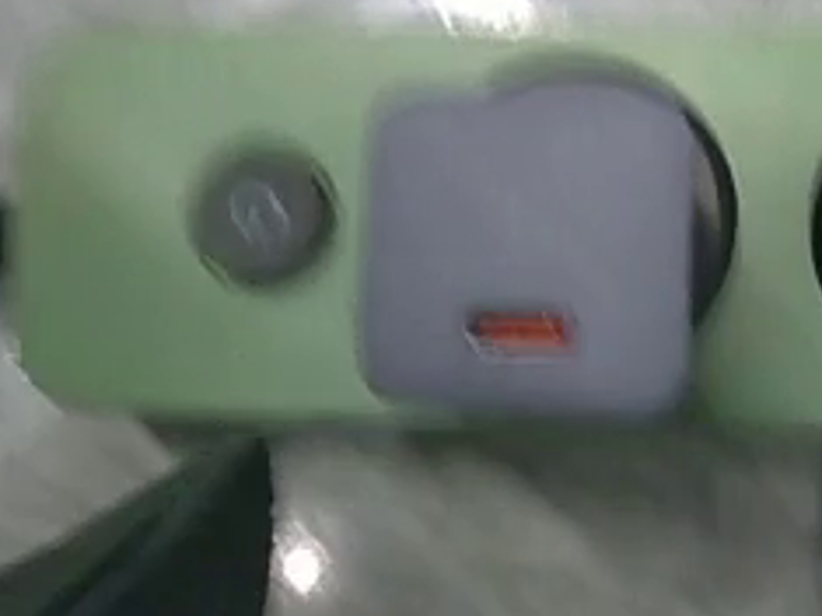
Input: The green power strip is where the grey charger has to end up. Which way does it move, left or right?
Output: left
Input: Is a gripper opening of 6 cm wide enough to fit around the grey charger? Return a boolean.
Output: true
